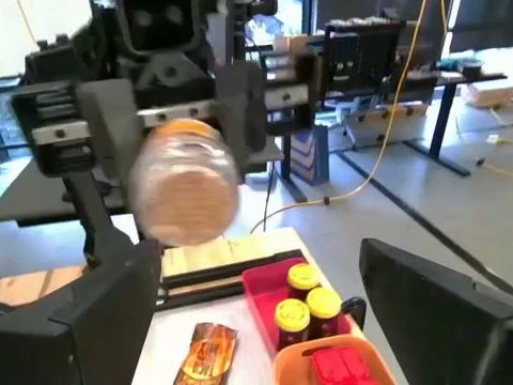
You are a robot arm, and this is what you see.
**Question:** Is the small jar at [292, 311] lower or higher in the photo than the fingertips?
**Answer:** The small jar at [292, 311] is lower in the photo.

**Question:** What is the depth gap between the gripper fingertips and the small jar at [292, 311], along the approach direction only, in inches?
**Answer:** About 12.4 in along the axis.

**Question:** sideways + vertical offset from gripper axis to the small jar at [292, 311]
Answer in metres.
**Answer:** Move 0.080 m right and 0.283 m down.

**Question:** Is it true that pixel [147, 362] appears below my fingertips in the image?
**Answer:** Yes.

